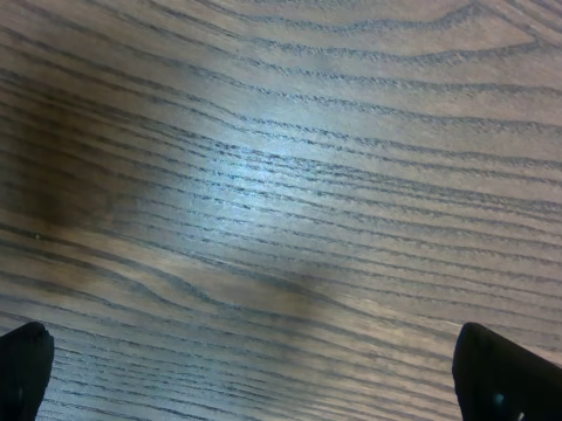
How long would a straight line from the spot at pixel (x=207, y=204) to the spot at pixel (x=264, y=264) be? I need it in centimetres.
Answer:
Roughly 3.0 centimetres in a straight line.
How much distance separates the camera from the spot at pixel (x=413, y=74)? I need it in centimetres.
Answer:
Somewhere near 14.7 centimetres.
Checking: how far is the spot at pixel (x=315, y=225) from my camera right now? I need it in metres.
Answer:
That's 0.142 metres.
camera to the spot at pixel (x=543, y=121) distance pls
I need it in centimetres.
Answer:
It's 16.7 centimetres away.
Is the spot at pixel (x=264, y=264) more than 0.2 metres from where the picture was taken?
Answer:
nope
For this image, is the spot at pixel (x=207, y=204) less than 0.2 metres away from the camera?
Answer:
yep
